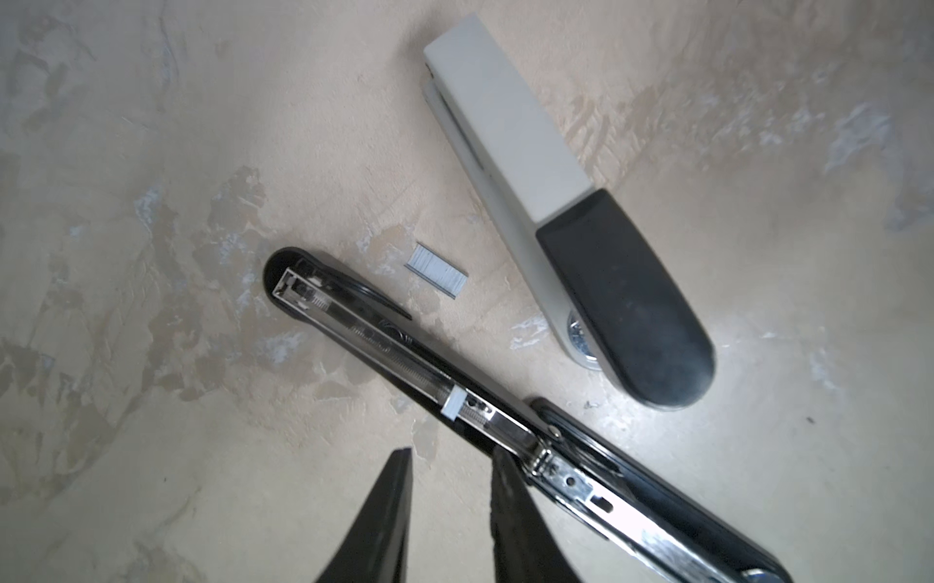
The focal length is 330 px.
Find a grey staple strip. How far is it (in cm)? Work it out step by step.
Location: (426, 264)
Edge pixels: (412, 255), (461, 288)
Size in the image = sqrt((461 - 412)**2 + (288 - 255)**2) = 59 px
Real size ~ 2.9 cm
Distance = focal length * real size / size in the image = 330 * 2.9 / 59 = 16.2 cm
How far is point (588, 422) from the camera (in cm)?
16.4
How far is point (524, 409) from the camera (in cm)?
14.4
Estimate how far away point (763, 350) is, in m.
0.153
